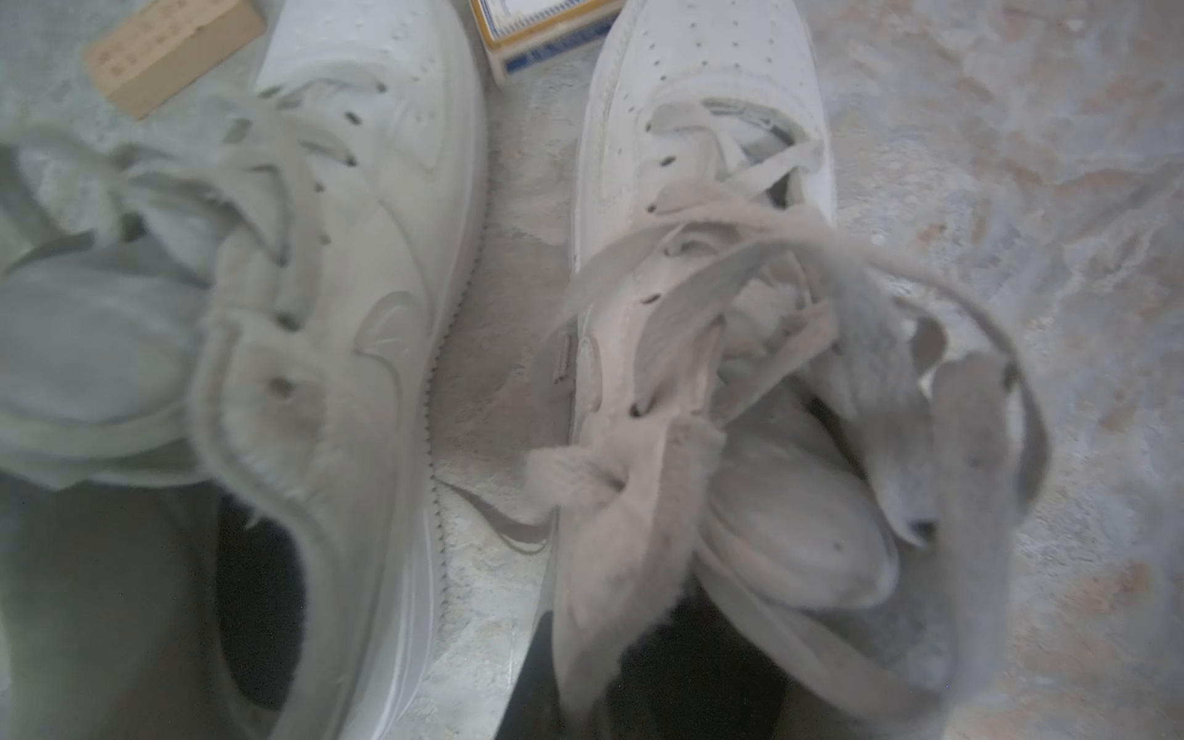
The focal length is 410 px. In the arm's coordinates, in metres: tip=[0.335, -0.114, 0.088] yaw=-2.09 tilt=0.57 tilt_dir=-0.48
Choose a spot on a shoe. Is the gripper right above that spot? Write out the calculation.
Shoe: pixel (224, 335)
Where the gripper would land: (578, 541)
Gap right in the image ~ -0.056 m
Gap up in the image ~ 0.056 m
Image right, in the arm's axes = (cos(yaw), sin(yaw)) = (cos(-2.09), sin(-2.09)) = (-0.496, -0.868)
Image up, in the arm's axes = (-sin(yaw), cos(yaw)) = (0.868, -0.496)
Move = gap right * image right + gap up * image up = -0.056 * (-0.496, -0.868) + 0.056 * (0.868, -0.496) = (0.076, 0.021) m
Goal = tip + move = (0.335, -0.114) + (0.076, 0.021) = (0.411, -0.093) m
Length of the move = sqrt(0.076**2 + 0.021**2) = 0.079 m
Lined up (within 0.02 m)? 0.079 >= 0.02, so no
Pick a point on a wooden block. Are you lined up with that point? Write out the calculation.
Wooden block: pixel (179, 37)
Where the gripper would land: (578, 541)
Gap right in the image ~ -0.173 m
Gap up in the image ~ 0.202 m
Image right, in the arm's axes = (cos(yaw), sin(yaw)) = (cos(-2.09), sin(-2.09)) = (-0.496, -0.868)
Image up, in the arm's axes = (-sin(yaw), cos(yaw)) = (0.868, -0.496)
Move = gap right * image right + gap up * image up = -0.173 * (-0.496, -0.868) + 0.202 * (0.868, -0.496) = (0.261, 0.050) m
Goal = tip + move = (0.335, -0.114) + (0.261, 0.050) = (0.596, -0.064) m
Length of the move = sqrt(0.261**2 + 0.050**2) = 0.266 m
Lined up (within 0.02 m)? 0.266 >= 0.02, so no
